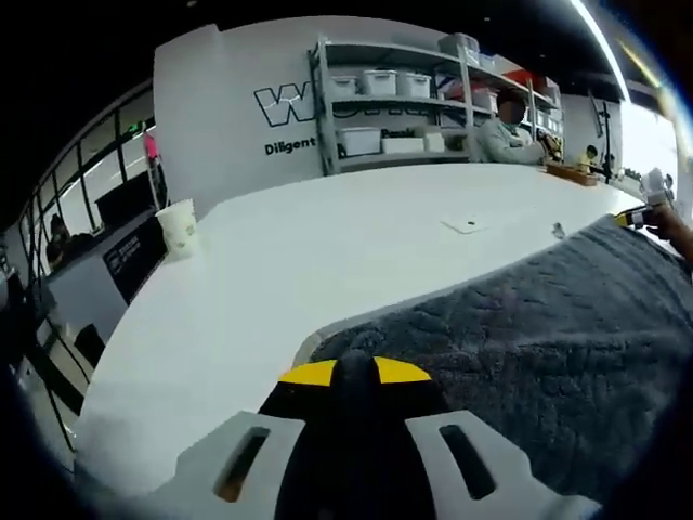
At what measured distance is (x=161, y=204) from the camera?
1620mm

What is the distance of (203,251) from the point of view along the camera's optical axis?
1.030ft

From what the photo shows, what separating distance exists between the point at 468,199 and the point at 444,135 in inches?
99.73

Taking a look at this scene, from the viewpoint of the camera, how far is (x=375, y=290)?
0.19 meters

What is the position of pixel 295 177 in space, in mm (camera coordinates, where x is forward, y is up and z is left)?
(2263, 875, 590)

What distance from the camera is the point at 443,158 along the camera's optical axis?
2440 millimetres

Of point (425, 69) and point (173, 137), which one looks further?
point (425, 69)

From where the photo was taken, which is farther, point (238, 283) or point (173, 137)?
point (173, 137)

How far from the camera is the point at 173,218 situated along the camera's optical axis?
27.1cm

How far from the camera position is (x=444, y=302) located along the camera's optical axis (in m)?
0.16

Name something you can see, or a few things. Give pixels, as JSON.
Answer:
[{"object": "grey towel", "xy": [521, 346]}]

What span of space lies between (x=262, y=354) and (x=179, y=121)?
2.57m

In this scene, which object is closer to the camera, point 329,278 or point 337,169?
point 329,278

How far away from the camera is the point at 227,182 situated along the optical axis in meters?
2.03

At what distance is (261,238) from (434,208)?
0.915 feet

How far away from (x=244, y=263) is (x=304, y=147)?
2.25m

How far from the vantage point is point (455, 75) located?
6.787 feet

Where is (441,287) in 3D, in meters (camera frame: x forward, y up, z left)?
(0.180, -0.023, -0.075)
